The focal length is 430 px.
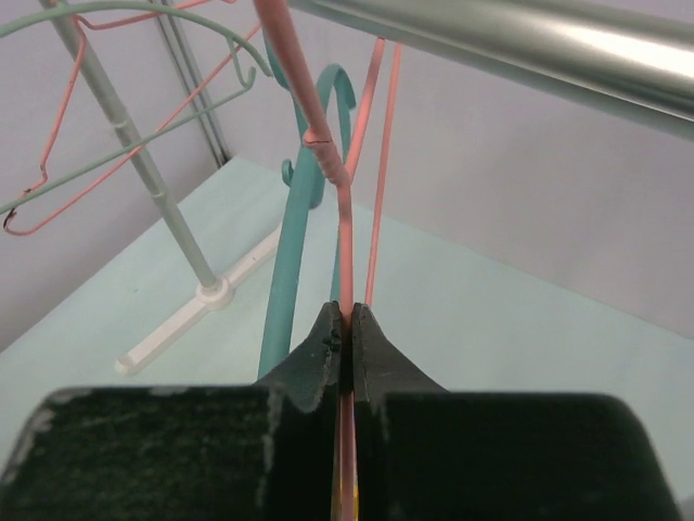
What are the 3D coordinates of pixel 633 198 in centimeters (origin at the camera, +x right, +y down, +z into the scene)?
(34.8, -8.0, 51.8)

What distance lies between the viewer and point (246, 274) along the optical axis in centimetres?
75.0

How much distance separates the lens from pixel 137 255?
818 millimetres

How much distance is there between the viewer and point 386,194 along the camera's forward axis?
780mm

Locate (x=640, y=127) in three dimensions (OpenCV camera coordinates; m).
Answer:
(0.316, -0.148, 0.459)

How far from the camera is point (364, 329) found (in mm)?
115

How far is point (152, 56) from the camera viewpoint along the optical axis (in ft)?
2.53

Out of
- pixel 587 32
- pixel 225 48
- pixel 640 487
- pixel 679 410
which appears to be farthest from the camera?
pixel 225 48

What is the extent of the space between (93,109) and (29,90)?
97 millimetres

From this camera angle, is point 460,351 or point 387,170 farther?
point 387,170

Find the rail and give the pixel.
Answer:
(521, 43)

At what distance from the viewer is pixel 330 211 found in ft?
2.77

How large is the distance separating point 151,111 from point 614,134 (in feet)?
2.55

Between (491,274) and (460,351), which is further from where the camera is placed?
(491,274)

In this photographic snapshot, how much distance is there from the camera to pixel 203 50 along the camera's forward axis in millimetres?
784

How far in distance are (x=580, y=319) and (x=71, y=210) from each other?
88.9 cm

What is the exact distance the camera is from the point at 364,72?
618mm

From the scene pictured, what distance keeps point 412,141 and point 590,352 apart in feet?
1.35
